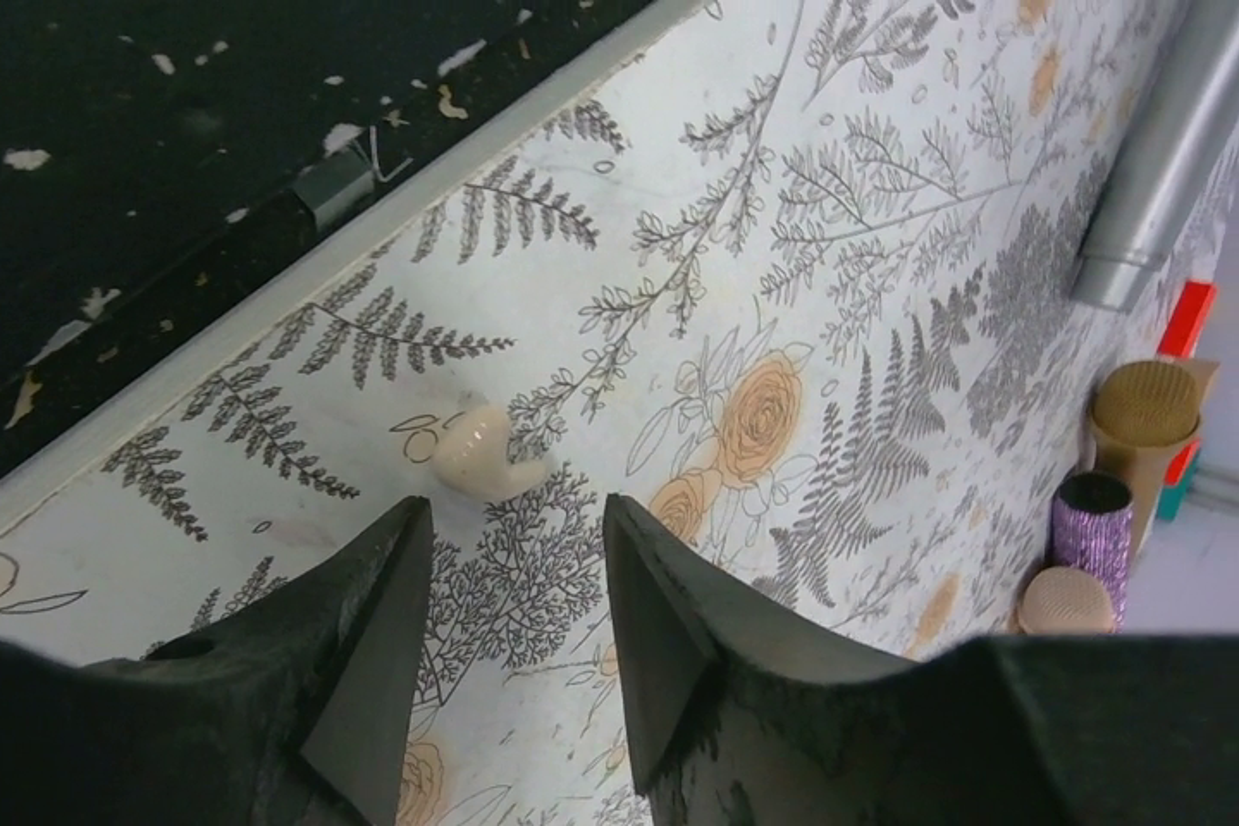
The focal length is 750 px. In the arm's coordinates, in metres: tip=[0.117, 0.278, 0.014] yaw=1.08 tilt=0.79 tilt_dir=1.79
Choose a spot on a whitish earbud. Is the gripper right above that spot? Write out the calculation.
Whitish earbud: at (487, 456)
Going straight down, the gripper lands at: (476, 488)
Offset right in the picture: about 0.003 m
Offset up in the picture: about 0.006 m
Picture right, in the arm's axes = (cos(yaw), sin(yaw)) = (cos(1.08), sin(1.08)) = (0.471, 0.882)
Picture up, in the arm's axes = (-sin(yaw), cos(yaw)) = (-0.882, 0.471)
Move = offset right * picture right + offset up * picture up = 0.003 * (0.471, 0.882) + 0.006 * (-0.882, 0.471) = (-0.004, 0.005) m
Goal = tip + move = (0.117, 0.278) + (-0.004, 0.005) = (0.113, 0.283) m
Distance to move = sqrt((-0.004)^2 + 0.005^2) = 0.006 m
Lined up (within 0.02 m)? 0.006 < 0.02, so yes
